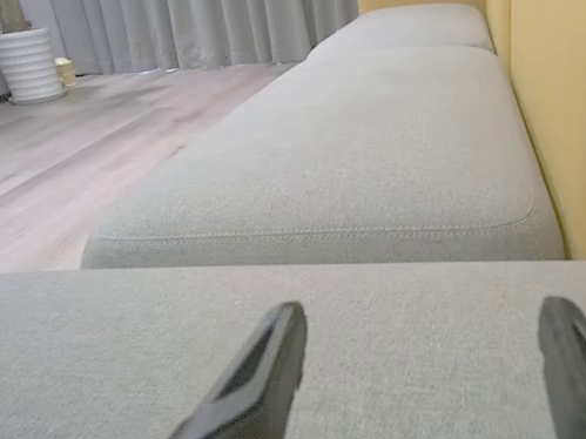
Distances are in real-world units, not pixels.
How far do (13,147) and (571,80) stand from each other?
252.1cm

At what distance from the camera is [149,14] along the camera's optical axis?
4.08m

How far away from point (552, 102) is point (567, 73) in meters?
0.10

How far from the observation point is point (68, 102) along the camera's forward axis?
3484mm

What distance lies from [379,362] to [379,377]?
14 mm

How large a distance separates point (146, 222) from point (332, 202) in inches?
8.59

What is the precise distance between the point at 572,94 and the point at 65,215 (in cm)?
154.5

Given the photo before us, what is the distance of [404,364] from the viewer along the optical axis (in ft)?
1.05

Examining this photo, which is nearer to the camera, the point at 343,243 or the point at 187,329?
the point at 187,329

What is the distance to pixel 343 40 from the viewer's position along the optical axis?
1.93 meters

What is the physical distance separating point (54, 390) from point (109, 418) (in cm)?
5.3

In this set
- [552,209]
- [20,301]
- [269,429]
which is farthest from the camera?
[552,209]

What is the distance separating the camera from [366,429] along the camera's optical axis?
0.28m

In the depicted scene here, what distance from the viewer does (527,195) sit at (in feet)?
2.09

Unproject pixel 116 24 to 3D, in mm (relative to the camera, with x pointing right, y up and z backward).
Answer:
(-1108, 1256, -4172)

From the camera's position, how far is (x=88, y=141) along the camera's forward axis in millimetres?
2609

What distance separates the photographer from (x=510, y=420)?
10.44 inches

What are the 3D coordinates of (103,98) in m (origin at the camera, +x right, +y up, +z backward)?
(-1.005, 0.654, -3.504)

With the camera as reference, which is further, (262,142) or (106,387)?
(262,142)

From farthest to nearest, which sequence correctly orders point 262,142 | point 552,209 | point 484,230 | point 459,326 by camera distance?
point 262,142
point 552,209
point 484,230
point 459,326

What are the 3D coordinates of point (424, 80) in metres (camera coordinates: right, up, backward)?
(0.246, 0.262, -1.086)

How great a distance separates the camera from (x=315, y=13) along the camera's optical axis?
3792mm

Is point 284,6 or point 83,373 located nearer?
point 83,373
